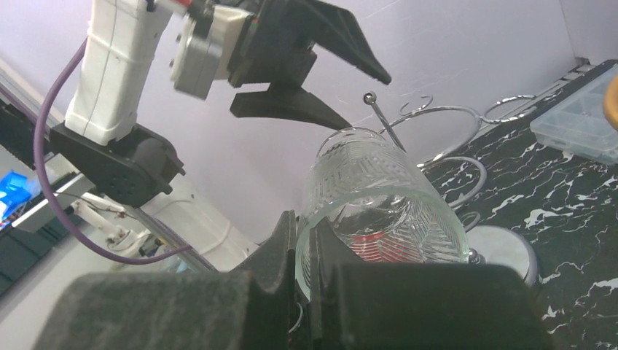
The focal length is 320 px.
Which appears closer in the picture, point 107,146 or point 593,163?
point 107,146

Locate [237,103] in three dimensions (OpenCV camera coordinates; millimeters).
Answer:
(-63, -65, 275)

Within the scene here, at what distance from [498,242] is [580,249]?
0.092m

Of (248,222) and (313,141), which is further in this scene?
(248,222)

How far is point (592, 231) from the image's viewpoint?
1.292 feet

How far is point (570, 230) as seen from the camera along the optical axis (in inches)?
16.17

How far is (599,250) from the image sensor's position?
1.225 ft

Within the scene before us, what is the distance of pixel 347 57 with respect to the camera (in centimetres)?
26.8

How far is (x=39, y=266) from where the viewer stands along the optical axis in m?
2.017

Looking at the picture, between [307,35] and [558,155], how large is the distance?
0.493 meters

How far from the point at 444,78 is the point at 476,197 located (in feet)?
1.020

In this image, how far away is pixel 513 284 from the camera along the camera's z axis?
0.109ft

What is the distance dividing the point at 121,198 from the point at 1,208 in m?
2.552

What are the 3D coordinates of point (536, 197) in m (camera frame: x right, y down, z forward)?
(0.346, 0.030, 0.478)

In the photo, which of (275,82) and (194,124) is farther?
(194,124)

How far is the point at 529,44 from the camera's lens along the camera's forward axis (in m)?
0.697

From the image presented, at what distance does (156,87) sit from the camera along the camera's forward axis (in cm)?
67.5

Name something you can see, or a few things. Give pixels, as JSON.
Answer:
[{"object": "clear ribbed wine glass", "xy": [380, 197]}]
